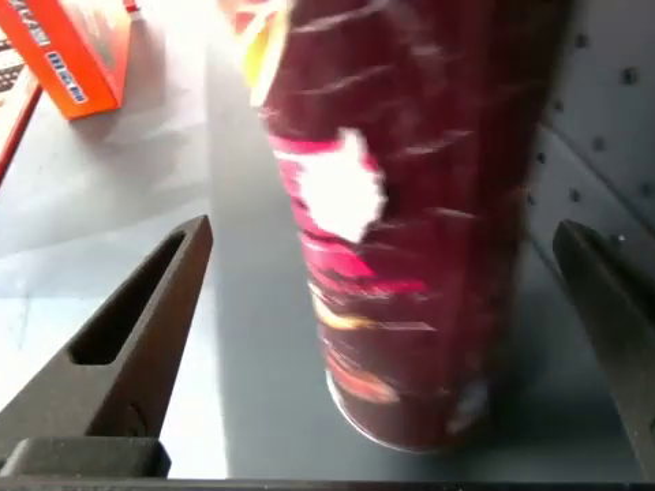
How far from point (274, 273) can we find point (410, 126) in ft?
0.547

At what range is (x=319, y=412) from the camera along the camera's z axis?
179 millimetres

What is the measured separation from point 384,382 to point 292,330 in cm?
8.6

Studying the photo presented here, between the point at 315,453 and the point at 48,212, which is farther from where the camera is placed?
the point at 48,212

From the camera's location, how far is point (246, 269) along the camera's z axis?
0.231 meters

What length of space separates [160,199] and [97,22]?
16.8 cm

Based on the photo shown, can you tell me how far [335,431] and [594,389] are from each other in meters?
0.102

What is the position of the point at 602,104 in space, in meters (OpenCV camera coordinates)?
(0.091, -0.047, 0.142)

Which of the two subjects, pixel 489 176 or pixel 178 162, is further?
pixel 178 162

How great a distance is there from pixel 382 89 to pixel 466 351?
7.5 centimetres

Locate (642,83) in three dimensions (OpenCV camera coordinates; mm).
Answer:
(91, -47, 124)

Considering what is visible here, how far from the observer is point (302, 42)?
6.5 centimetres

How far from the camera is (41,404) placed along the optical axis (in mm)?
72

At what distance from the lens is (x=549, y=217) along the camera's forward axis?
0.191 meters

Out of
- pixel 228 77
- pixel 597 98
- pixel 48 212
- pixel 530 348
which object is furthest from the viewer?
pixel 228 77

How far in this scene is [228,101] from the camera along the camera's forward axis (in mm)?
334

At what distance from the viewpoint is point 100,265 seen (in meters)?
0.245

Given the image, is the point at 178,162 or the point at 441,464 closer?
the point at 441,464

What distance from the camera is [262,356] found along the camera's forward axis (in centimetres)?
19.8

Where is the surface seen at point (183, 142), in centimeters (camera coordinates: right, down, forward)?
(-9.6, -6.9, 30.7)

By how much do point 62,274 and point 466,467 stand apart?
0.217 metres

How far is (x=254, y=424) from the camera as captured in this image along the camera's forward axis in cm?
17.9

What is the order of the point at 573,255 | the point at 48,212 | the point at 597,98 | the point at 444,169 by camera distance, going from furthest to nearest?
the point at 48,212 > the point at 597,98 > the point at 573,255 > the point at 444,169
